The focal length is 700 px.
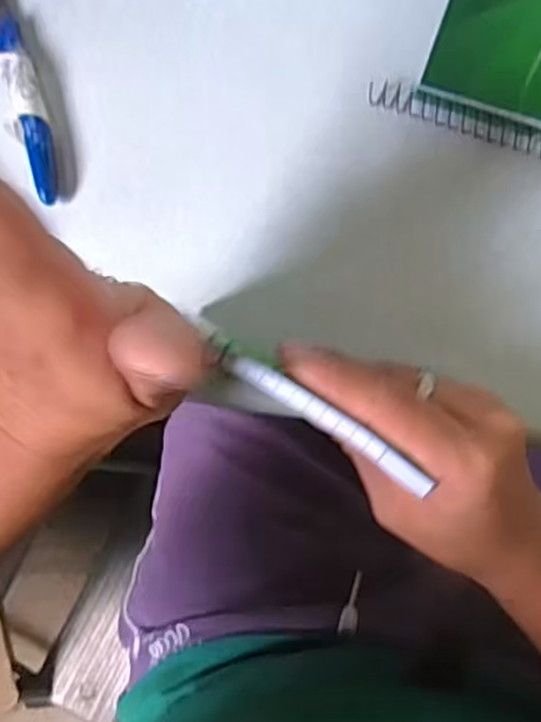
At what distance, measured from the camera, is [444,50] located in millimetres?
321

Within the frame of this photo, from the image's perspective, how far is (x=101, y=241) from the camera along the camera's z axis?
0.350 metres

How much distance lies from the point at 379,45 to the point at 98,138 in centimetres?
14.2

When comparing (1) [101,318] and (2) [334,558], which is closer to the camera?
(1) [101,318]

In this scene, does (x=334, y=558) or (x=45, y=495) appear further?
(x=334, y=558)

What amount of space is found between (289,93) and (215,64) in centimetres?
4.0

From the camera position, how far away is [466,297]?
31.6 cm

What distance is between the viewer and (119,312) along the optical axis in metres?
0.198

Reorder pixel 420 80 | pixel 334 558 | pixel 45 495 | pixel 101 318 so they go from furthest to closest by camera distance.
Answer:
pixel 334 558 > pixel 420 80 > pixel 45 495 > pixel 101 318

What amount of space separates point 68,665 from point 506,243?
0.894m

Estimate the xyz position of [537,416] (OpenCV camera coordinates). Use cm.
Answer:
(12.2, 2.6, 30.5)

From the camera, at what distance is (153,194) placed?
354 millimetres

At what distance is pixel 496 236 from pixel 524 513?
5.06 inches

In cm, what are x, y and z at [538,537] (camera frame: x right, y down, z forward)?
(11.1, 7.3, 27.3)

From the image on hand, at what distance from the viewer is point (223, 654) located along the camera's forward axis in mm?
407

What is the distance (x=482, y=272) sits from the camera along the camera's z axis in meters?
0.316

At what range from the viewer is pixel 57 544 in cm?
111.4

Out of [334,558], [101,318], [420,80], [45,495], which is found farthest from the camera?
[334,558]

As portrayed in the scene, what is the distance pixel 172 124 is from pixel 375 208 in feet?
0.357

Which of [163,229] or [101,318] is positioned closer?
[101,318]

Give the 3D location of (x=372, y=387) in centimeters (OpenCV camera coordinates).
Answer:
(3.7, 1.0, 24.2)

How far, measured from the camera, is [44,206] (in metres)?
0.350

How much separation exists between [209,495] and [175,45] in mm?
261
